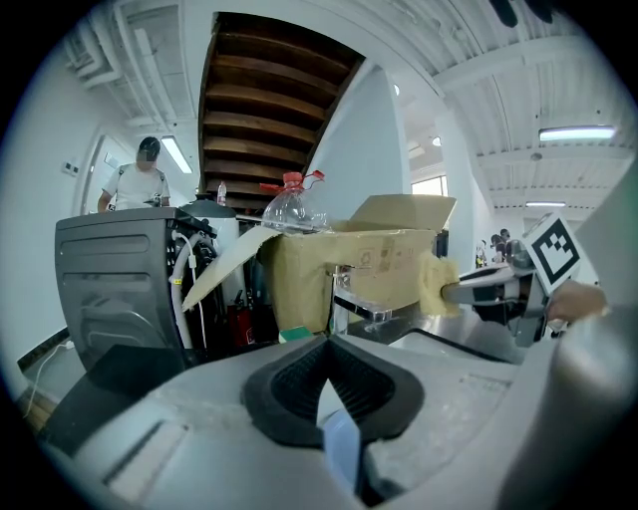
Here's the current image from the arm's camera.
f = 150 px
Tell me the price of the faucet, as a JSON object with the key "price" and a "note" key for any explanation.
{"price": null, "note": "The price of the faucet can't be told from the photo."}
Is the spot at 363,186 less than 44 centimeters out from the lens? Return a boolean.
false
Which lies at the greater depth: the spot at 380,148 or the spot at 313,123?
The spot at 313,123 lies farther out.
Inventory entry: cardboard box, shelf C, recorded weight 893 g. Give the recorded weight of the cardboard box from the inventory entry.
893 g
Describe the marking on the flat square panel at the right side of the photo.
It has a black-and-white blocky square pattern, like a fiducial marker.
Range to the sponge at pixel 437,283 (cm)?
It's roughly 18.5 centimeters from the lens.
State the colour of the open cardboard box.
The open cardboard box is tan-brown.
